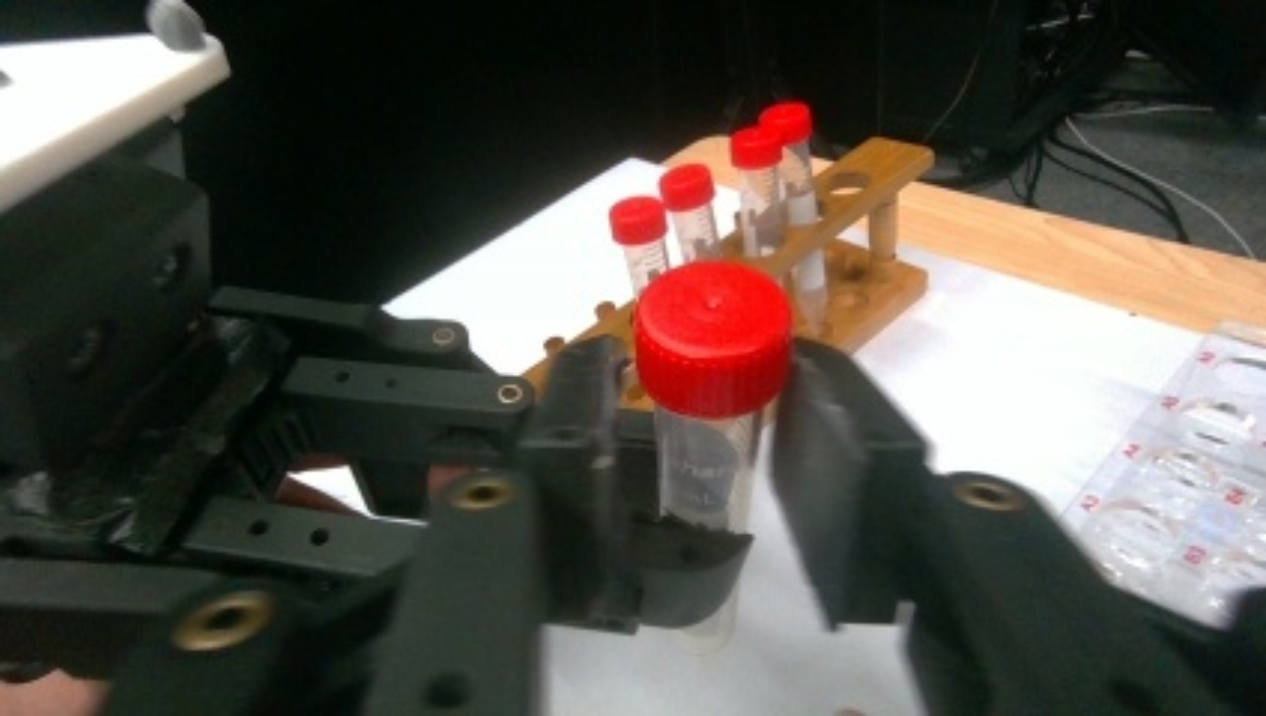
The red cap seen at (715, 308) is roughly 1.9 centimeters across.
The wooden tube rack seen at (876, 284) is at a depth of 35.4 centimeters.
